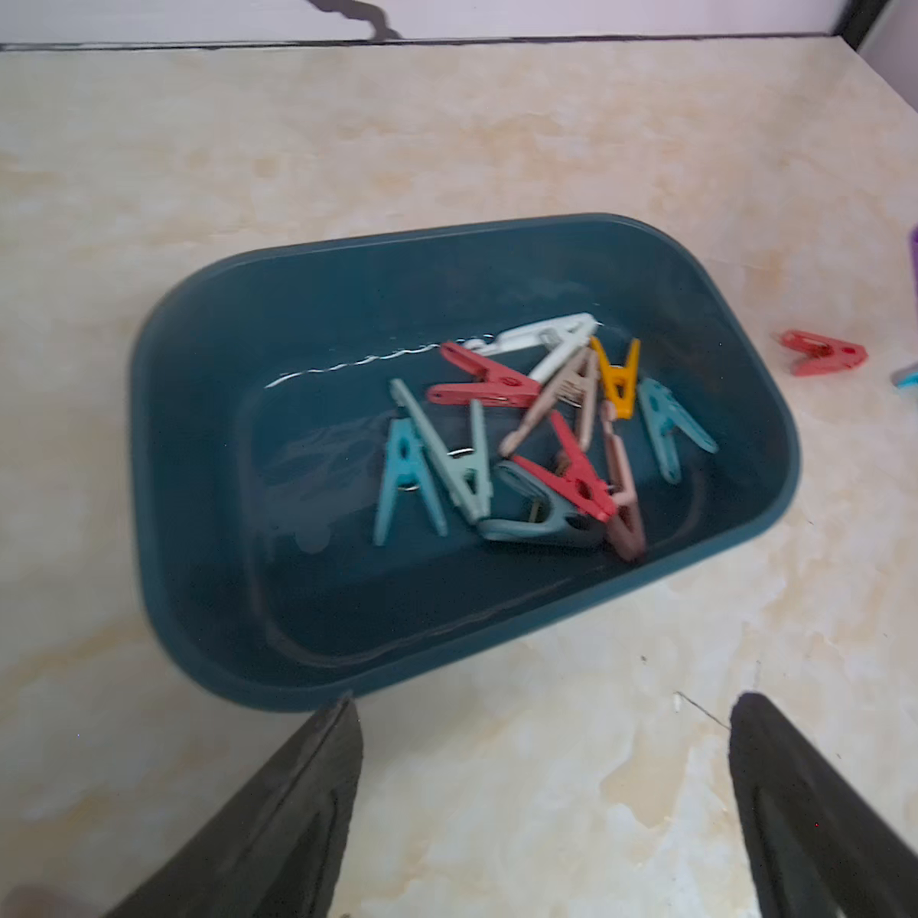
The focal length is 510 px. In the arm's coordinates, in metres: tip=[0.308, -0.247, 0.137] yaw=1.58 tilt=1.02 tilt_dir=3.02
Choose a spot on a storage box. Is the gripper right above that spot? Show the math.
Storage box: pixel (195, 476)
Spot straight below the gripper: (471, 751)
Error right in the image ≈ -0.112 m
Error up in the image ≈ 0.083 m
Image right, in the arm's axes = (cos(yaw), sin(yaw)) = (cos(1.58), sin(1.58)) = (-0.009, 1.000)
Image up, in the arm's axes = (-sin(yaw), cos(yaw)) = (-1.000, -0.009)
Move = error right × image right + error up × image up = -0.112 × (-0.009, 1.000) + 0.083 × (-1.000, -0.009) = (-0.082, -0.113) m
Goal = tip + move = (0.308, -0.247) + (-0.082, -0.113) = (0.226, -0.360) m
Length of the move = √((-0.082)² + (-0.113)²) = 0.140 m
Lined up (within 0.02 m)? 0.140 ≥ 0.02, so no
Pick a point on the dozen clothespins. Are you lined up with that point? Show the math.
Dozen clothespins: pixel (561, 429)
Spot straight below the gripper: (471, 751)
Error right in the image ≈ 0.032 m
Error up in the image ≈ 0.123 m
Image right, in the arm's axes = (cos(yaw), sin(yaw)) = (cos(1.58), sin(1.58)) = (-0.009, 1.000)
Image up, in the arm's axes = (-sin(yaw), cos(yaw)) = (-1.000, -0.009)
Move = error right × image right + error up × image up = 0.032 × (-0.009, 1.000) + 0.123 × (-1.000, -0.009) = (-0.123, 0.031) m
Goal = tip + move = (0.308, -0.247) + (-0.123, 0.031) = (0.185, -0.216) m
Length of the move = √((-0.123)² + 0.031²) = 0.127 m
Lined up (within 0.02 m)? 0.127 ≥ 0.02, so no
